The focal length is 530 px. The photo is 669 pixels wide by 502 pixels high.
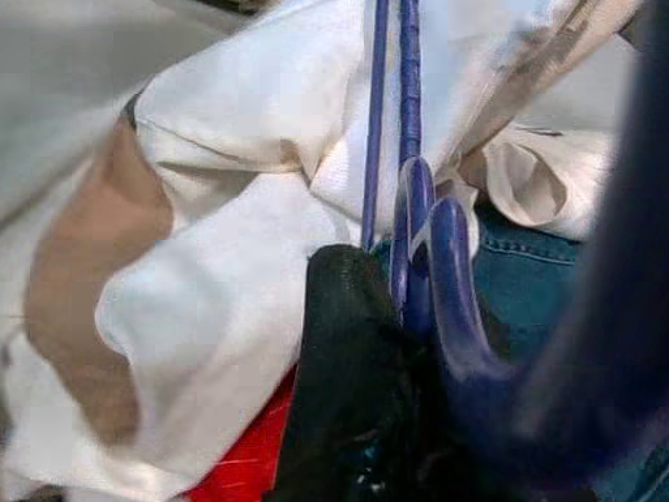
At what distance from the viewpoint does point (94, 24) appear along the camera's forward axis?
1.218ft

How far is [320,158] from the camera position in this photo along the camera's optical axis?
7.38 inches

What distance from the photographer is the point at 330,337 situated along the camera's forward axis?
70 millimetres

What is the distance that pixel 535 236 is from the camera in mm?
289

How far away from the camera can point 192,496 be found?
0.643 feet

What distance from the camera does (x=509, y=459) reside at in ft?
0.201

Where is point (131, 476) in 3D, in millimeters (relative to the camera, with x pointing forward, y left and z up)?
(205, 78, -87)

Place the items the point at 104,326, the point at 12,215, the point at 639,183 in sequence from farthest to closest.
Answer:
the point at 12,215, the point at 104,326, the point at 639,183

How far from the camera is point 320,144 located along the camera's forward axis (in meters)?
0.185

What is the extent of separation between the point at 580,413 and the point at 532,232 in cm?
25.1

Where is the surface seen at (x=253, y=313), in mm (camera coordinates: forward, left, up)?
(180, 27, -21)

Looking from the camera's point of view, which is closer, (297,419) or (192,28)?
(297,419)

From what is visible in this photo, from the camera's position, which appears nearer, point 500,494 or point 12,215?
point 500,494

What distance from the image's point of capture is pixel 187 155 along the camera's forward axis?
20.0cm

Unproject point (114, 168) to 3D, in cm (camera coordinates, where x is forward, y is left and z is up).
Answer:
(22.0, 9.0, 3.3)

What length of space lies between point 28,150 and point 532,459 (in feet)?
0.997

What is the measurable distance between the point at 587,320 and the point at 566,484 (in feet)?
0.065

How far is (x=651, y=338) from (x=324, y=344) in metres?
0.038

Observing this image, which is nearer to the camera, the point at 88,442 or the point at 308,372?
the point at 308,372

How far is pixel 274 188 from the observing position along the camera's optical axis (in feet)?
0.635

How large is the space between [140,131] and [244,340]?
9.1cm

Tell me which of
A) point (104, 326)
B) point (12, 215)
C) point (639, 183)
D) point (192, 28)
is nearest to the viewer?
point (639, 183)

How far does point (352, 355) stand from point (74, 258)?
0.626 feet
